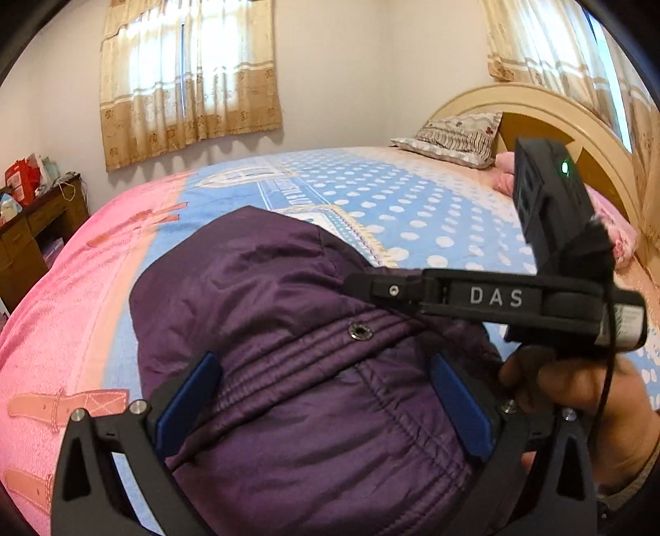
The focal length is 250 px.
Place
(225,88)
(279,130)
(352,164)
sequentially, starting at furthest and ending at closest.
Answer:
(279,130), (225,88), (352,164)

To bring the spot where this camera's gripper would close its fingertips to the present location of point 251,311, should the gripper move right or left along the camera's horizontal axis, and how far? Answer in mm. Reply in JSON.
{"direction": "left", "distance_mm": 35}

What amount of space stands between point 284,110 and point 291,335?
200.9 centimetres

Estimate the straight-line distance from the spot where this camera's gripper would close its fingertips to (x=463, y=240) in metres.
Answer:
0.318

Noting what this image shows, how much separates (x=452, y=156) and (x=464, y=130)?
281mm

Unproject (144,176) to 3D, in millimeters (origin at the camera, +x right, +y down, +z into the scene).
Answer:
(-1351, -797, 1473)

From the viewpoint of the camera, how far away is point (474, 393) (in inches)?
2.93

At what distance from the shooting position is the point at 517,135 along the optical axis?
0.834 m

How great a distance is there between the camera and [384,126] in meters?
1.888

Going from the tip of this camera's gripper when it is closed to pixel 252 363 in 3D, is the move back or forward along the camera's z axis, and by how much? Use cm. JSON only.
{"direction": "back", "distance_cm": 2.1}

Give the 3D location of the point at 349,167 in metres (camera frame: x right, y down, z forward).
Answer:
(0.085, -0.364, 0.762)

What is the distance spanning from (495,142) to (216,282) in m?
1.427

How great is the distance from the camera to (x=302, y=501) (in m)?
0.068

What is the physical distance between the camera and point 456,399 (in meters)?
0.083

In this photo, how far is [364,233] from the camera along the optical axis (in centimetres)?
36.0

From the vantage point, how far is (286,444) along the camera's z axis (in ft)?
0.275

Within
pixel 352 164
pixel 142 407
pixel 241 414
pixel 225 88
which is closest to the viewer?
pixel 142 407

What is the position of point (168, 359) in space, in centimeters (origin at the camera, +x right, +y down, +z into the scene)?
(-8.6, 4.4, 11.9)

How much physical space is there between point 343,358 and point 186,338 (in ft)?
0.278

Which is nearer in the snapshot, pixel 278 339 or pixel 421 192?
pixel 278 339

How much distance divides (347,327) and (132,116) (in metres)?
2.073

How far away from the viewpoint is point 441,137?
113.3 cm

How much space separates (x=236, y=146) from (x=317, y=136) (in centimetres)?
64.1

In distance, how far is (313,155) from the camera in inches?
39.20

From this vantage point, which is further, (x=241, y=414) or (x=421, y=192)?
(x=421, y=192)

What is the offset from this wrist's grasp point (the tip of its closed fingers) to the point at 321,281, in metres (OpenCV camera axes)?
(-0.001, -0.035, 0.012)

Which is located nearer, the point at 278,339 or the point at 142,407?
the point at 142,407
